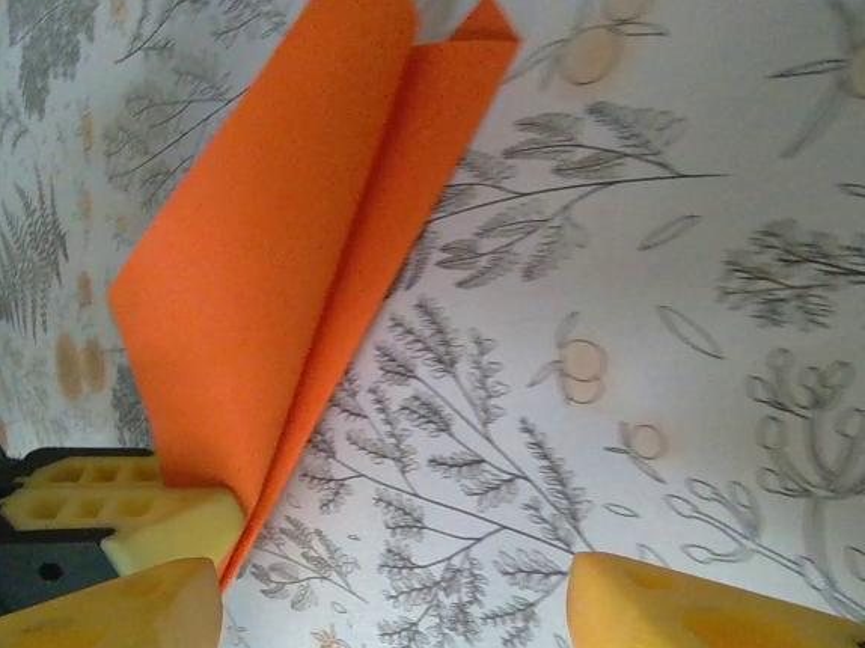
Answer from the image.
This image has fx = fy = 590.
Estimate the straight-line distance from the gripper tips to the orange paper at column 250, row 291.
3 inches
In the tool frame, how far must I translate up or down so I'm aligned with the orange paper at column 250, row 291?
up: 1 inch
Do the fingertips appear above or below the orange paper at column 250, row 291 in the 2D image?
below
